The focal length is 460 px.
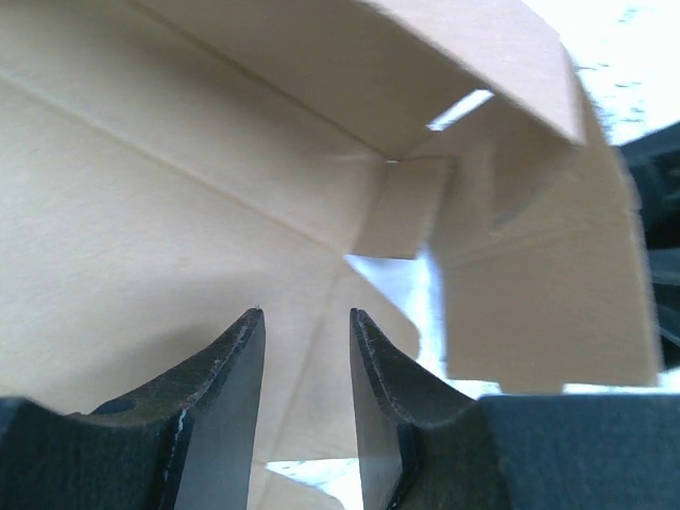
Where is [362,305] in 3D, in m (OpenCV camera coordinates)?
(0.010, 0.022, 0.202)

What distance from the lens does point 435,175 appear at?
0.635 feet

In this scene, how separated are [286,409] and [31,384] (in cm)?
9.0

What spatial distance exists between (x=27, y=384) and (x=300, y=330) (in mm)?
96

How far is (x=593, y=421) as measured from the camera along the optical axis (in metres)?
0.034

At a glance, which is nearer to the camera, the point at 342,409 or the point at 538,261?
the point at 538,261

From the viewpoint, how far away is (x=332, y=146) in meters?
0.203

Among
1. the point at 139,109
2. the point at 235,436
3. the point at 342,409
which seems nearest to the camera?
the point at 235,436

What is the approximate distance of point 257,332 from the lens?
0.128 metres

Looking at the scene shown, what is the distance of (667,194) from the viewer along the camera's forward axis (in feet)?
0.623

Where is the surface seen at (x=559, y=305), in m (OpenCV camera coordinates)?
(0.074, 0.017, 0.157)

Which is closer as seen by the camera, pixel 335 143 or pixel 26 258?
pixel 26 258

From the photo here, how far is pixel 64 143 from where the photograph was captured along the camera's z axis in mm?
157

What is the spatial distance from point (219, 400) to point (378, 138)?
0.151 meters

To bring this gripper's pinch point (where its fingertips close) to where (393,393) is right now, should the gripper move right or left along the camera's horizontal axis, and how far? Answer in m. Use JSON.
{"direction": "right", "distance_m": 0.020}

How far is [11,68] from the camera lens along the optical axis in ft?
0.498

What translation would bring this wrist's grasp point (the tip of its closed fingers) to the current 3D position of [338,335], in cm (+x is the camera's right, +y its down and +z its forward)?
(1.0, 1.4, 4.7)

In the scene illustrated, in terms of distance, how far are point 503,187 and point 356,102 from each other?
0.068 m

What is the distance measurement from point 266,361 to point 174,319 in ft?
0.128

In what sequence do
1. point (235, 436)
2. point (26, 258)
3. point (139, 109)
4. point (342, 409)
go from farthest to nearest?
1. point (342, 409)
2. point (139, 109)
3. point (26, 258)
4. point (235, 436)

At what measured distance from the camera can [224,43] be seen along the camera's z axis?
17.7 centimetres

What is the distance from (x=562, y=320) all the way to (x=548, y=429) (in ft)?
0.452

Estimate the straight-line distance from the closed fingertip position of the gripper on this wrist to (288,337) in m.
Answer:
0.041

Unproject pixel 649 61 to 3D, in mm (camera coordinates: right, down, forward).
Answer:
(212, -132, 318)

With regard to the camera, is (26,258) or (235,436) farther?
(26,258)

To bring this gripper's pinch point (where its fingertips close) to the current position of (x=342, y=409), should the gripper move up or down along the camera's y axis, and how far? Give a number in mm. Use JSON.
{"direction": "down", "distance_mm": 44}

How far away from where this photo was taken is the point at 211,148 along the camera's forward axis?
0.180m
